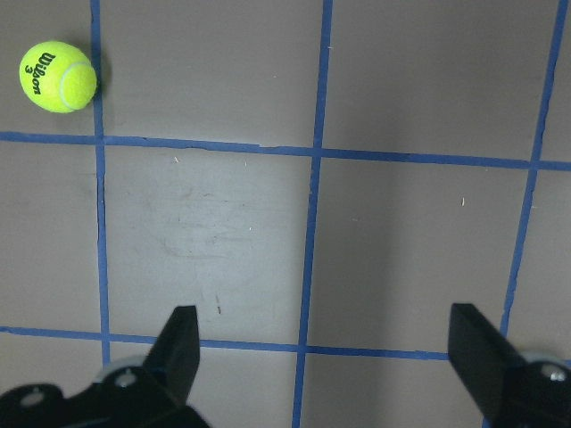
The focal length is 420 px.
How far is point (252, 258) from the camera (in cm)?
48.0
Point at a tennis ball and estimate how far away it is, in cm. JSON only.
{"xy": [58, 77], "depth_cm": 38.3}
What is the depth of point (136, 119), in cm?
44.9
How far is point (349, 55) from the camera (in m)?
0.434
